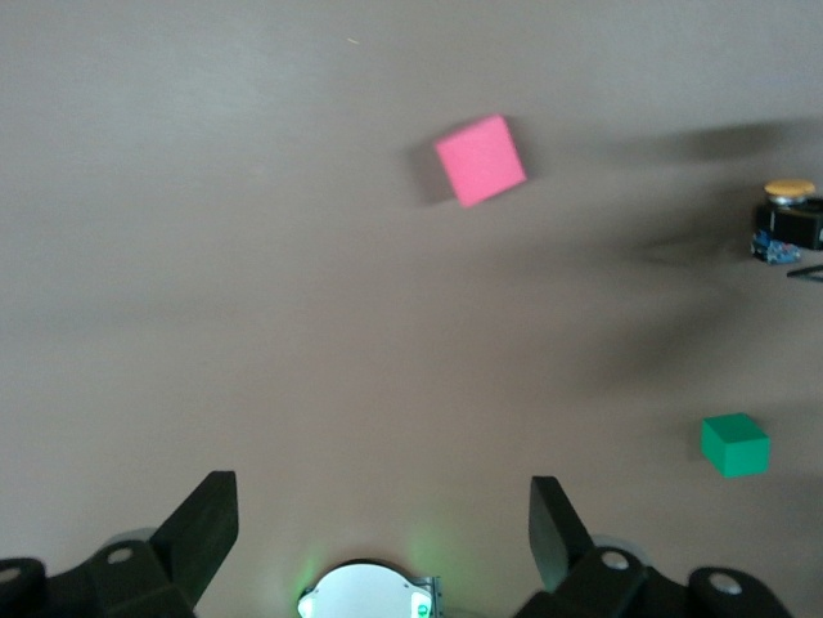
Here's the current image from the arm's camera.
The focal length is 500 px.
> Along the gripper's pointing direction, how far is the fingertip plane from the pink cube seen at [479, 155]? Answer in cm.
27.7 centimeters
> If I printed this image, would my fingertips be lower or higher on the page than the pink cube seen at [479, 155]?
lower
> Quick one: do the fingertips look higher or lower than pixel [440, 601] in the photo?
higher
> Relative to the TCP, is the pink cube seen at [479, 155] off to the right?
yes
